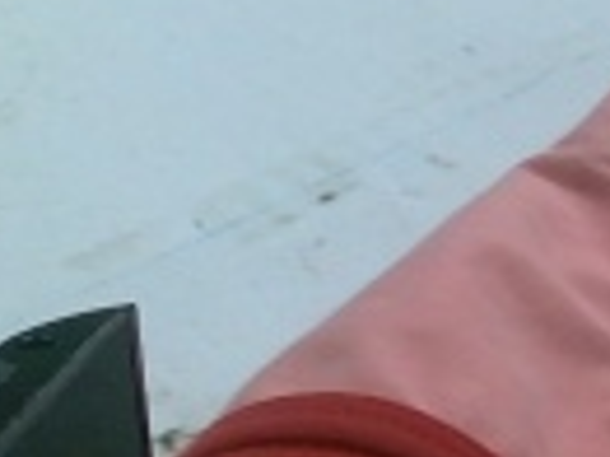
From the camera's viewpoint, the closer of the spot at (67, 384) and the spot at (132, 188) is the spot at (67, 384).
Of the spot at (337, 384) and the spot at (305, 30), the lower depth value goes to the spot at (337, 384).
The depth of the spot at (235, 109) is 25.3cm.
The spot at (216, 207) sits 22.3cm from the camera.
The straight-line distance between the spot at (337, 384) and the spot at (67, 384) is 8.3cm.
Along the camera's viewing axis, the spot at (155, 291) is 20.1cm out.
